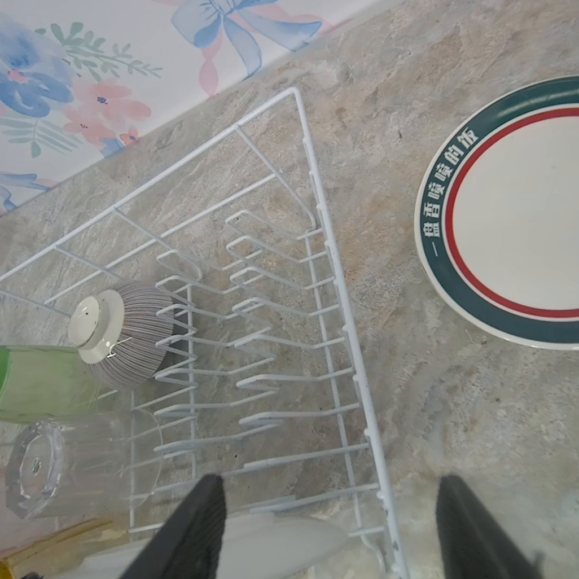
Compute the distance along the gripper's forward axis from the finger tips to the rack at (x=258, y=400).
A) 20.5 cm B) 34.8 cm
A) 20.5 cm
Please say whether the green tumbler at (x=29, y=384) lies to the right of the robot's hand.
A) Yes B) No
B) No
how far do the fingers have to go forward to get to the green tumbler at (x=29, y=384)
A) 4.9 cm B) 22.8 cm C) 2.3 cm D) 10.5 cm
B) 22.8 cm
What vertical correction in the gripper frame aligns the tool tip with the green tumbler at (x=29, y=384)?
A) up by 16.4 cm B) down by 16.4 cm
B) down by 16.4 cm
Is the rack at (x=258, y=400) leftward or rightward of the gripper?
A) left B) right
A) left
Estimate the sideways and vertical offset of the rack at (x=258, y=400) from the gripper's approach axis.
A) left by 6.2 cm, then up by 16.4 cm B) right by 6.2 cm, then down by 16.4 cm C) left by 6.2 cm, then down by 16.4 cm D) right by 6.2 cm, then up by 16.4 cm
C) left by 6.2 cm, then down by 16.4 cm
